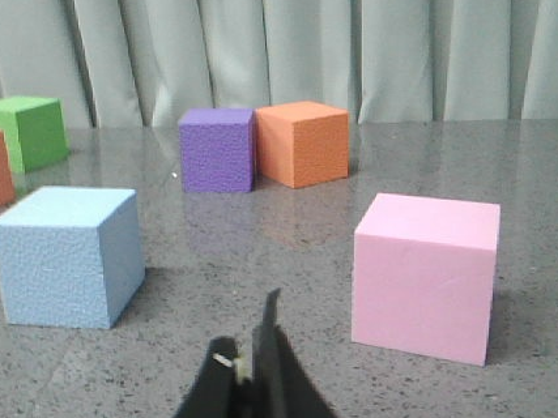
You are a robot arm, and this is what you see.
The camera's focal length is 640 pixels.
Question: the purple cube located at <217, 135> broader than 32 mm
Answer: Yes.

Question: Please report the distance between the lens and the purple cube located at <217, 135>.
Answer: Close to 0.531 m.

